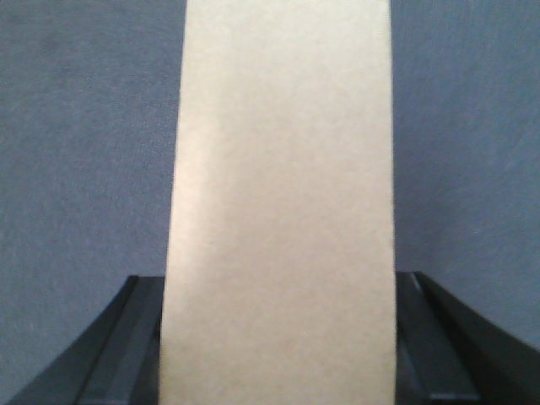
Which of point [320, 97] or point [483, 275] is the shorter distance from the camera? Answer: point [320, 97]
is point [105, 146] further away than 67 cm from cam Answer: no
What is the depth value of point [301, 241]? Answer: 8.6 cm
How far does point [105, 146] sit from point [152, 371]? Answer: 23.7 cm
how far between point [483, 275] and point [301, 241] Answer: 23.5 cm
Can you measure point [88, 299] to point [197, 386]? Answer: 22.2 cm
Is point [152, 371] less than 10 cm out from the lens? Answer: yes
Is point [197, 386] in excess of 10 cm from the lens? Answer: no
